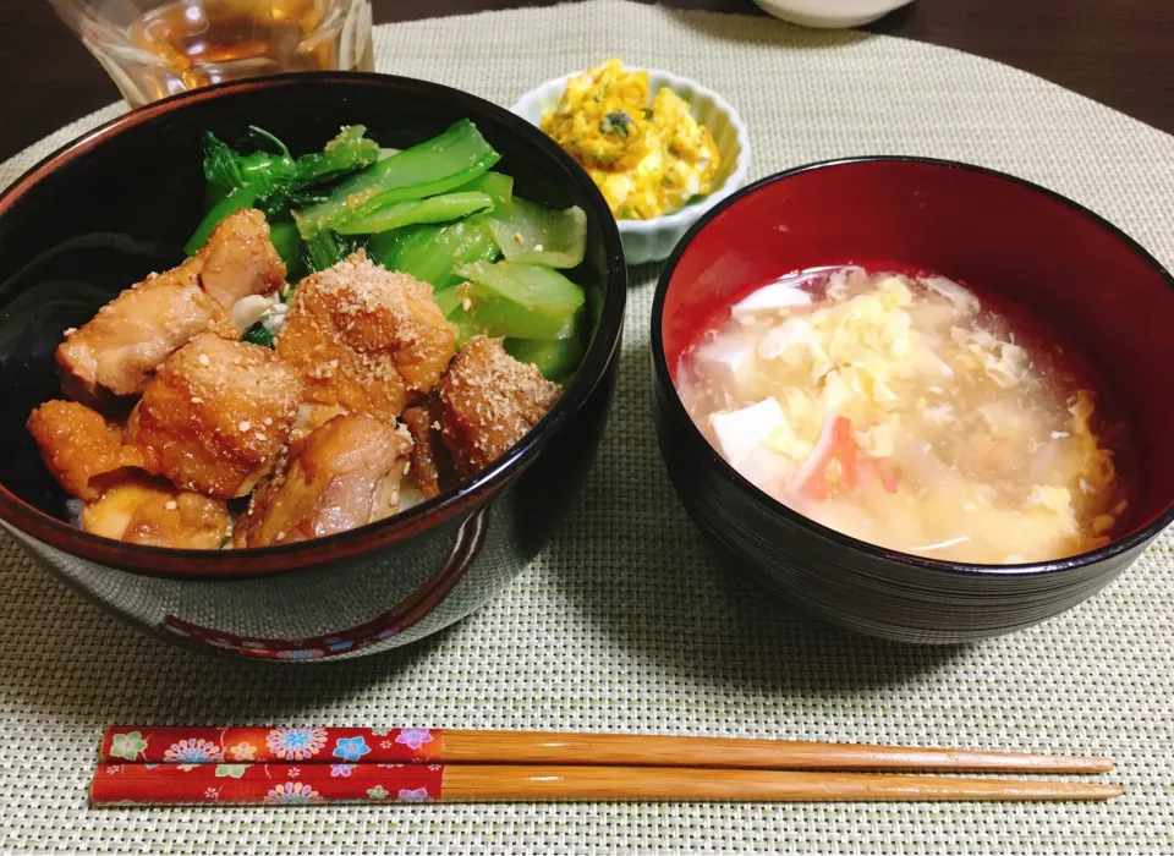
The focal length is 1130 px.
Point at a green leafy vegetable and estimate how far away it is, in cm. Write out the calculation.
Location: (416, 213)
Opposite edges: (335, 229), (492, 199)
Size in the image = √((492 − 335)² + (229 − 199)²) = 160 px
Actual size ≈ 3.9 cm
Depth = focal length × actual size ÷ size in the image = 1130 × 3.9 ÷ 160 = 27.5 cm
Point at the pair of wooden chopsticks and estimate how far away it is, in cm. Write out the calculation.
Location: (553, 771)
Opposite edges: (98, 771), (1118, 785)
Size in the image = √((1118 − 98)² + (785 − 771)²) = 1020 px
Actual size ≈ 21.7 cm
Depth = focal length × actual size ÷ size in the image = 1130 × 21.7 ÷ 1020 = 24.0 cm
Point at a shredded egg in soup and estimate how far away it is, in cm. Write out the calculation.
Location: (909, 418)
Opposite edges: (689, 349), (1122, 488)
Size in the image = √((1122 − 689)² + (488 − 349)²) = 455 px
Actual size ≈ 11.3 cm
Depth = focal length × actual size ÷ size in the image = 1130 × 11.3 ÷ 455 = 28.1 cm
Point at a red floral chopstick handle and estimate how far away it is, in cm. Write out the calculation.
Location: (263, 784)
Opposite edges: (92, 784), (439, 782)
Size in the image = √((439 − 92)² + (784 − 782)²) = 347 px
Actual size ≈ 7.3 cm
Depth = focal length × actual size ÷ size in the image = 1130 × 7.3 ÷ 347 = 23.8 cm
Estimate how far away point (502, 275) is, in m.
0.270
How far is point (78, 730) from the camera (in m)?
0.248
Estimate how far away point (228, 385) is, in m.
0.242
